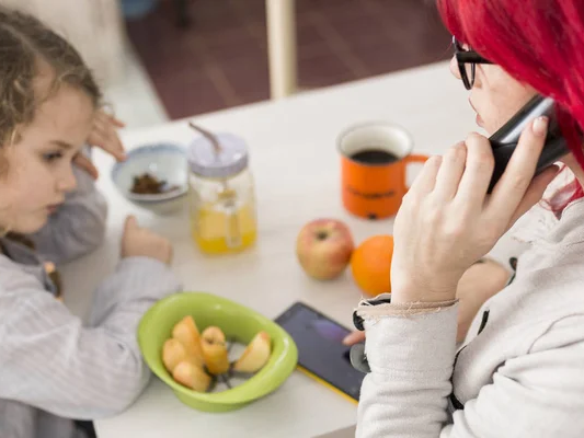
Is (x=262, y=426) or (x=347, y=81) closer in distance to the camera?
(x=262, y=426)

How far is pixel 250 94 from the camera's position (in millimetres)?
2858

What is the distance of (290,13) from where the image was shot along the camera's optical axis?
1.79 meters

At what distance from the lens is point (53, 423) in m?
1.12

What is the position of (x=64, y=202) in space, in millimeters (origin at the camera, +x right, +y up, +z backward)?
(-369, 28, -1257)

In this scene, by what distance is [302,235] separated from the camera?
114 cm

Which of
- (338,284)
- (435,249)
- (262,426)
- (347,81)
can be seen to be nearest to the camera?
(435,249)

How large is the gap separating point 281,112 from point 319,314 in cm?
49

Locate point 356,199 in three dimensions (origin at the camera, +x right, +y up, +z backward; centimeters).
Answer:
(10, 3, -121)

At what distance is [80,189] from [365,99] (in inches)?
22.0

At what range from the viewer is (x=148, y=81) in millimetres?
2936

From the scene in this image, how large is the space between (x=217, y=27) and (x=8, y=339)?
247cm

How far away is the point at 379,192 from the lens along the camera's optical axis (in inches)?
47.1

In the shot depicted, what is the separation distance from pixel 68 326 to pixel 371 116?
2.28ft

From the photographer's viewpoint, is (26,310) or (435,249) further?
(26,310)

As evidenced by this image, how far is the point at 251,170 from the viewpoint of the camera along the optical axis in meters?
1.33

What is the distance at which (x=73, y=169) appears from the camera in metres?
1.25

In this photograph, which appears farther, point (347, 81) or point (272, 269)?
point (347, 81)

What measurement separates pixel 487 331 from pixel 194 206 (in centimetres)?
55

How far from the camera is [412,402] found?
81 centimetres

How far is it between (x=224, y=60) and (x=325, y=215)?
1930 mm

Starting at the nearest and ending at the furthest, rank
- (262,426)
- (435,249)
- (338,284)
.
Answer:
(435,249), (262,426), (338,284)

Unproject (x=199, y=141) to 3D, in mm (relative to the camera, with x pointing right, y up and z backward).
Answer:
(-139, 117, -1177)
